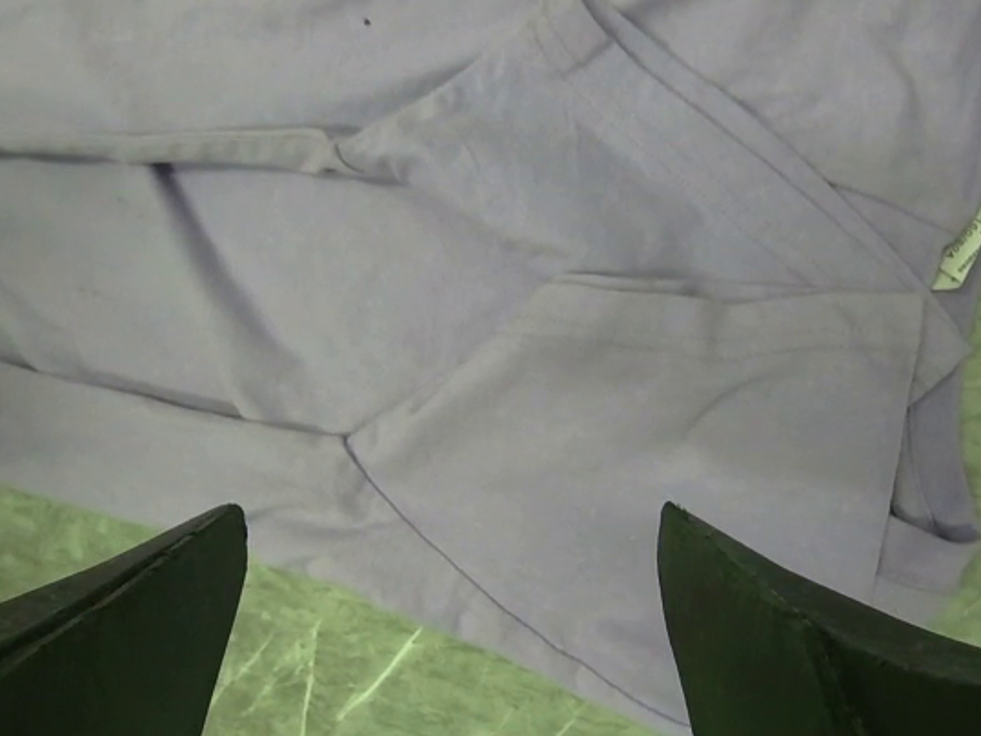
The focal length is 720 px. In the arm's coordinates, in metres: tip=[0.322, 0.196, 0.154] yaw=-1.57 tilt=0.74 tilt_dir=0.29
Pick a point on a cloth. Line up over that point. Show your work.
Cloth: pixel (488, 286)
Going straight down, the gripper lands at: (552, 422)
Gap right in the picture ≈ -0.026 m
Gap up in the picture ≈ 0.053 m
Picture right, in the arm's axes = (cos(yaw), sin(yaw)) = (cos(-1.57), sin(-1.57)) = (0.001, -1.000)
Picture up, in the arm's axes = (-sin(yaw), cos(yaw)) = (1.000, 0.001)
Move = gap right × picture right + gap up × picture up = -0.026 × (0.001, -1.000) + 0.053 × (1.000, 0.001) = (0.053, 0.026) m
Target = tip + move = (0.322, 0.196) + (0.053, 0.026) = (0.375, 0.222) m
Distance to move = √(0.053² + 0.026²) = 0.059 m
Lined up to begin with (within 0.02 m)? 0.059 ≥ 0.02, so no
